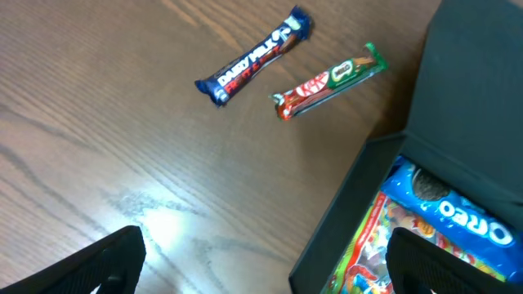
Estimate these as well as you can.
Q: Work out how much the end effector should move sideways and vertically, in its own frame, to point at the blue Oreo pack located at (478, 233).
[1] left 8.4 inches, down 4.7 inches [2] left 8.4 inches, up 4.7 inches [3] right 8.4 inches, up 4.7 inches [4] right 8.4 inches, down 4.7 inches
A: [4] right 8.4 inches, down 4.7 inches
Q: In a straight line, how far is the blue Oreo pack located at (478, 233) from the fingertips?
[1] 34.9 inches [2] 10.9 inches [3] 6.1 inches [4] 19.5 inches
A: [2] 10.9 inches
